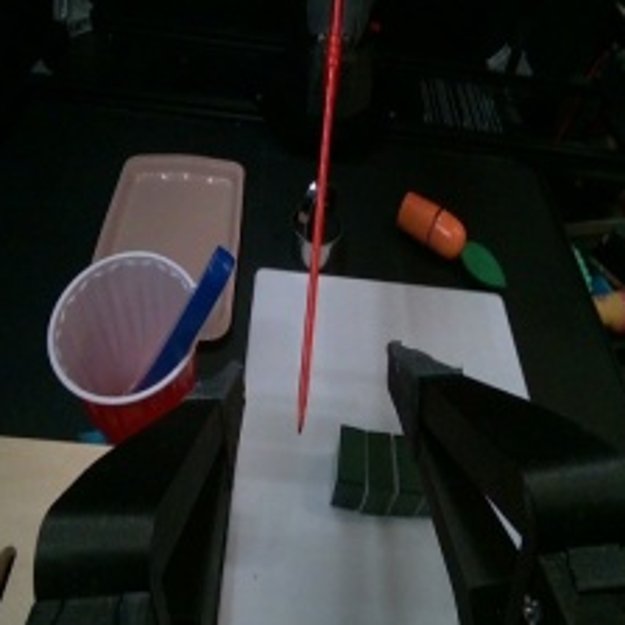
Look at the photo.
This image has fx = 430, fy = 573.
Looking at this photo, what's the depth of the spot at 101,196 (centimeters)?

53.4 cm

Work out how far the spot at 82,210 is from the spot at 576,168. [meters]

0.725 m

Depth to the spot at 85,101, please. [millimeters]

634 mm

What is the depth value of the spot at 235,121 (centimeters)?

63.9 cm

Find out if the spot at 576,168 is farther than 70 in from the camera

No

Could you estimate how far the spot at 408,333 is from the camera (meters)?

0.465 m

